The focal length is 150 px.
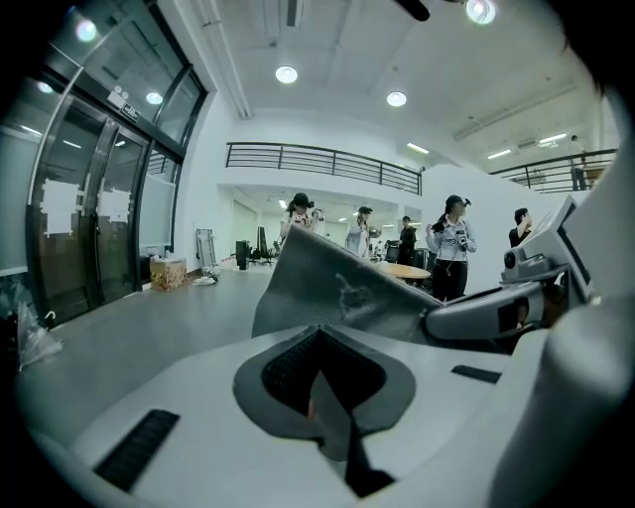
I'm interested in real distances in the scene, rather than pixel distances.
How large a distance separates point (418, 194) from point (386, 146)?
1978 mm

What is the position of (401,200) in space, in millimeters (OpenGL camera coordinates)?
(2610, 1624, -4189)

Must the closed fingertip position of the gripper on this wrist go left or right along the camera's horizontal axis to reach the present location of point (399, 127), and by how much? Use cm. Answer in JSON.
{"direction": "right", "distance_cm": 287.8}

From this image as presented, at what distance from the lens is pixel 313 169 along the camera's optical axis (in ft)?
12.881

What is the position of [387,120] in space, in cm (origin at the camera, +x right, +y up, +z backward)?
(239.7, 455.1, -387.3)

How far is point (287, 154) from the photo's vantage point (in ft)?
12.312

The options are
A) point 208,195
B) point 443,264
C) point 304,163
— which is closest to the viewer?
point 443,264

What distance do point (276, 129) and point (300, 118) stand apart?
0.842 m

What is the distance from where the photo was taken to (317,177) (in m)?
3.824

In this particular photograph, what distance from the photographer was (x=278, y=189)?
398.2 centimetres

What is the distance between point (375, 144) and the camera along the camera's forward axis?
4128mm

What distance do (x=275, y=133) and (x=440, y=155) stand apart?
6441mm

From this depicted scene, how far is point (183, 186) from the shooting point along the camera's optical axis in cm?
227.2

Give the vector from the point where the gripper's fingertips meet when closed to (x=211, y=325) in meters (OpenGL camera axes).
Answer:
(-1.183, -0.761, -1.261)

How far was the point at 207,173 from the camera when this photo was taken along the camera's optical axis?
2862 mm

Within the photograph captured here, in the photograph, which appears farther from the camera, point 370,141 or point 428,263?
point 370,141

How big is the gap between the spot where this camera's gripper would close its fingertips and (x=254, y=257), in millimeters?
6972

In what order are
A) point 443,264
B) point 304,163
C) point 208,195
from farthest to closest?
point 304,163, point 208,195, point 443,264

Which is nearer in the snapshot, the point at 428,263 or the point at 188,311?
the point at 188,311

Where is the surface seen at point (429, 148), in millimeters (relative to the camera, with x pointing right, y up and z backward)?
(4293, 4036, -4282)

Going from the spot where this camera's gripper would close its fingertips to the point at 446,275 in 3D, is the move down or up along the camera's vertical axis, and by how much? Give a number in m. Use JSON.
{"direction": "down", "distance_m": 0.186}

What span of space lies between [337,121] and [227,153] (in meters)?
3.514

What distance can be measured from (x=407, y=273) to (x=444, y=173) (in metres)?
4.101

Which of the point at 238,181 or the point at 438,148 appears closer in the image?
the point at 238,181

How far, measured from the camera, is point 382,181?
422.8 cm

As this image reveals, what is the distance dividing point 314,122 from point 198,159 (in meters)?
3.437

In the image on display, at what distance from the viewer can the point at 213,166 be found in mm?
3026
